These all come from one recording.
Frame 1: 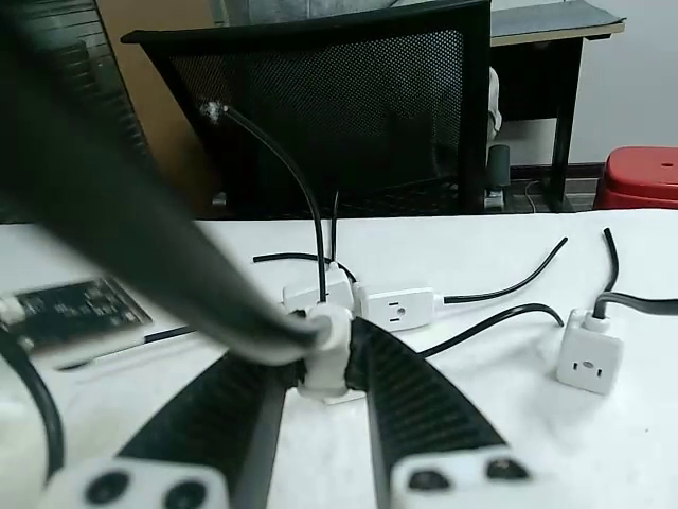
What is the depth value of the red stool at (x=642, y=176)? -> 40.7 in
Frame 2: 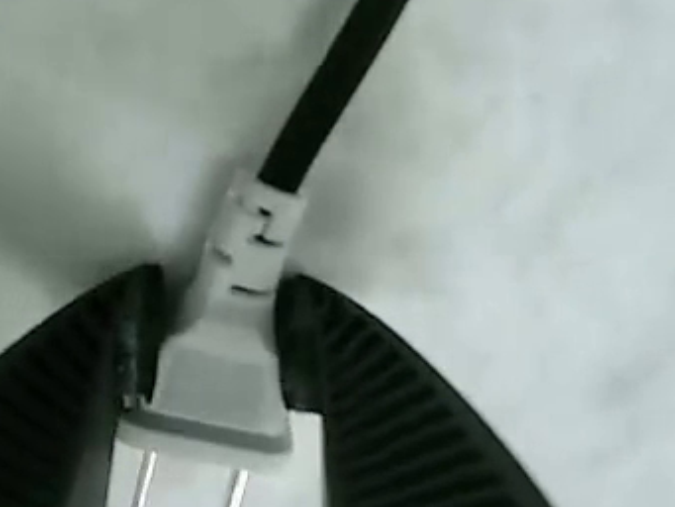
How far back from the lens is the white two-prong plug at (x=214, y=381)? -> 4.8 in
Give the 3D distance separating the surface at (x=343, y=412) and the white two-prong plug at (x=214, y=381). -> 1.0 in
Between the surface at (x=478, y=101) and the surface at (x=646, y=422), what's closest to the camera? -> the surface at (x=478, y=101)
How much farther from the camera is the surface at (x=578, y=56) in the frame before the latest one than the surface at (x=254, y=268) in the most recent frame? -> 46.8 in
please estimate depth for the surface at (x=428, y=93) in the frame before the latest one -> 23.4 in
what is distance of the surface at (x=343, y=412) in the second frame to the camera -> 4.0 in
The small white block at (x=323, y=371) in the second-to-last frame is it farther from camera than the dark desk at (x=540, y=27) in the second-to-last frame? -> no
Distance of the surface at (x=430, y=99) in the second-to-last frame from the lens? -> 23.6 in
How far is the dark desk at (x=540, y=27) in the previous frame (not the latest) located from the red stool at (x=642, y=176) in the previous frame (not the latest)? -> 15.7 in
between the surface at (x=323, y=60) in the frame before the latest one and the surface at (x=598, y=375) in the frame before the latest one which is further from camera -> the surface at (x=323, y=60) in the frame before the latest one
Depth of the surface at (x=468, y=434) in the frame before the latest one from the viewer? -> 3.4 in
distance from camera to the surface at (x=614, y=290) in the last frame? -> 4.8 in
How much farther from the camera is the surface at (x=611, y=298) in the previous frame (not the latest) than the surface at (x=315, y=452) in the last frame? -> 2.9 in
